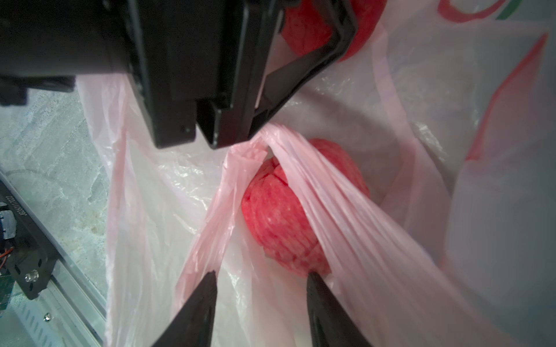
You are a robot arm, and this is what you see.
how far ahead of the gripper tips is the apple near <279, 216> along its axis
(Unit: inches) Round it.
around 1 inch
